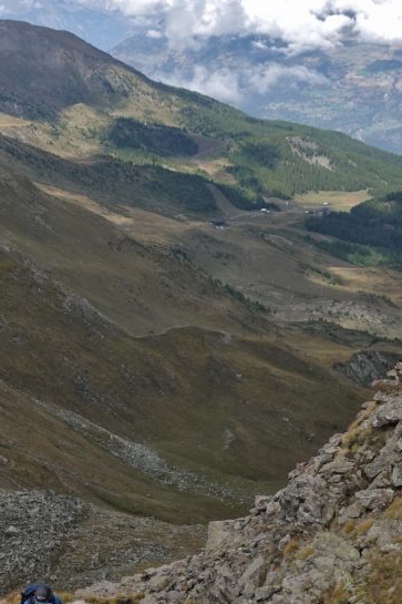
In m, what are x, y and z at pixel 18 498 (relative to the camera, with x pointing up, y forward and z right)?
(-16.18, 65.43, -14.99)

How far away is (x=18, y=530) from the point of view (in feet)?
195

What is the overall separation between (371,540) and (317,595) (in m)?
2.68

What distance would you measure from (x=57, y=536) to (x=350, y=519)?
38399mm

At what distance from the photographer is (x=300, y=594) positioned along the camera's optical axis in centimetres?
2580

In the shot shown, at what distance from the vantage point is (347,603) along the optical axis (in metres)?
23.7

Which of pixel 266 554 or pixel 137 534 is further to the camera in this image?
pixel 137 534

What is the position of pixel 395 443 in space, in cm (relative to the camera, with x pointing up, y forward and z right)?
(-543, 3161, 732)

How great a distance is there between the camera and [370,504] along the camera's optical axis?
2927 centimetres

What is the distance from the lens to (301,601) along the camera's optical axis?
25.5 meters

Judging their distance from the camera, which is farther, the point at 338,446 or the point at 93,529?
the point at 93,529

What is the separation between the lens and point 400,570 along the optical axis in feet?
80.4

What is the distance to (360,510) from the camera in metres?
29.3

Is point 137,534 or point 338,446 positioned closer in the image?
point 338,446

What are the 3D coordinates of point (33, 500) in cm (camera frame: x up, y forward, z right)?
(-1665, 6671, -1397)

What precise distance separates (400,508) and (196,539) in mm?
48539

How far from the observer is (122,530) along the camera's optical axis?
225 feet

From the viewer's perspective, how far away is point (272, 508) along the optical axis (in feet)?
109

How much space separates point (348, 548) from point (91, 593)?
12412 mm

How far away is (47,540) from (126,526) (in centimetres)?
1091

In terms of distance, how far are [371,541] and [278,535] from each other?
16.7 ft
